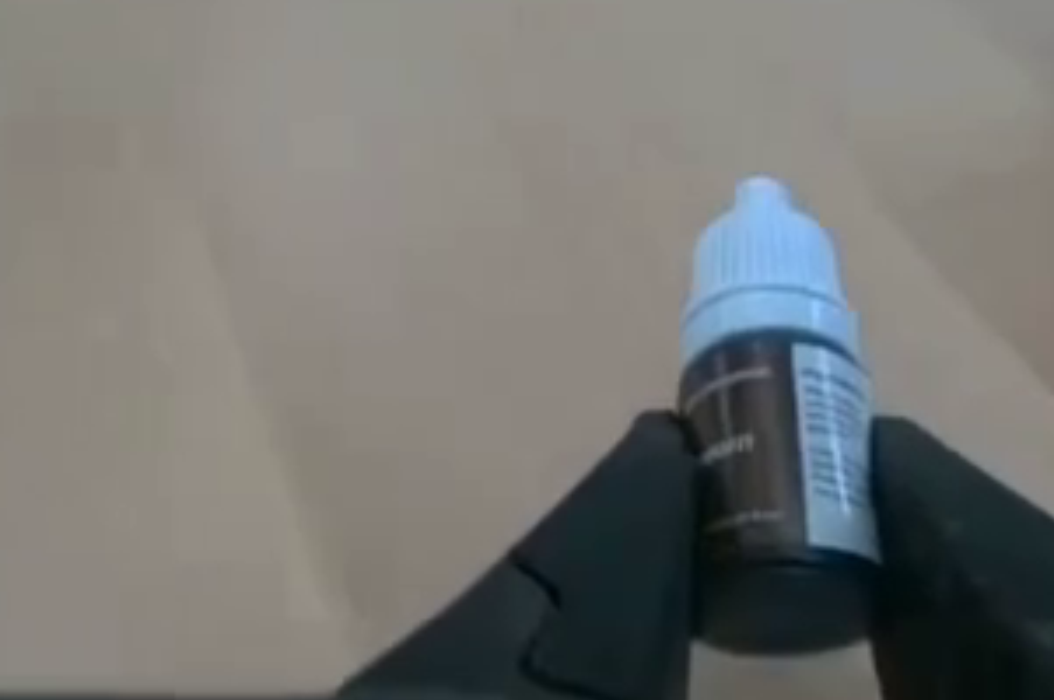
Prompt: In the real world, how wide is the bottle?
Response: Roughly 1.7cm

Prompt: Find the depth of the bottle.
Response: Roughly 9.8cm

